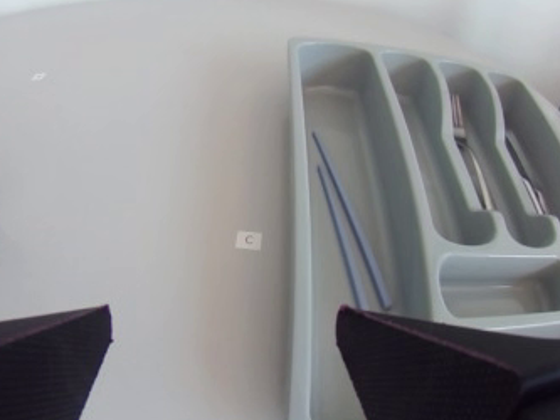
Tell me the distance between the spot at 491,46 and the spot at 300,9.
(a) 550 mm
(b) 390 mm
(b) 390 mm
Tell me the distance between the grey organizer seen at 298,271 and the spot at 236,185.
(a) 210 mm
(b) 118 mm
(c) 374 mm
(b) 118 mm
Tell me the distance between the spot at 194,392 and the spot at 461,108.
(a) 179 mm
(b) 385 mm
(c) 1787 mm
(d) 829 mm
(b) 385 mm
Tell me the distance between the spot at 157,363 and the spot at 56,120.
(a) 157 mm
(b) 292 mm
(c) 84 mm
(b) 292 mm
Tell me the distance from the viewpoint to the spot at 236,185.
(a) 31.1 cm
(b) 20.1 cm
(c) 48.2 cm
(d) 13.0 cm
(a) 31.1 cm
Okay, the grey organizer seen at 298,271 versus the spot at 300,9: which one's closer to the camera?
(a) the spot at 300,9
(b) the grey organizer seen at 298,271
(b) the grey organizer seen at 298,271
